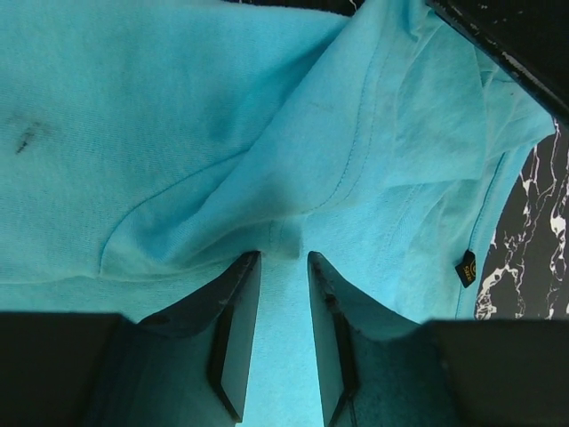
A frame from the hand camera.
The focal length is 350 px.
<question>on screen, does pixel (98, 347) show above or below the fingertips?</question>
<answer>In the 2D image, pixel (98, 347) is below the fingertips.</answer>
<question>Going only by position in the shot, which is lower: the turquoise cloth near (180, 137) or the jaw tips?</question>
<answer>In the shot, the jaw tips appear lower than the turquoise cloth near (180, 137).</answer>
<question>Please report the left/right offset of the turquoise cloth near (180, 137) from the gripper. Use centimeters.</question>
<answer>3.4 cm left or so.</answer>
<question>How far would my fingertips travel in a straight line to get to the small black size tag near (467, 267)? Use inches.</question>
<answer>My estimate: 5.3 in.</answer>
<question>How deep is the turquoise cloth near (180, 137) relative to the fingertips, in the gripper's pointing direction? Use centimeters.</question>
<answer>Approx. 1.5 cm.</answer>
